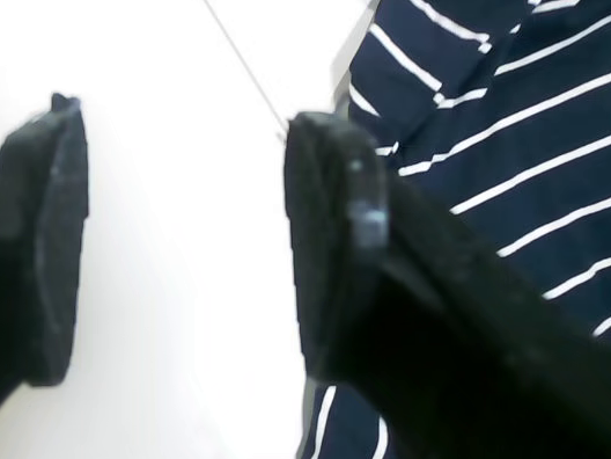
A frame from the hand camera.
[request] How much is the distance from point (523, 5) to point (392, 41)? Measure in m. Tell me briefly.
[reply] Roughly 0.063 metres.
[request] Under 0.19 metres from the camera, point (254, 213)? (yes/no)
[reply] No
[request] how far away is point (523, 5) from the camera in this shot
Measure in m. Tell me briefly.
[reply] Roughly 0.320 metres.
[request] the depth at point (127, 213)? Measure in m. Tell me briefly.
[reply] 0.299 metres or so.
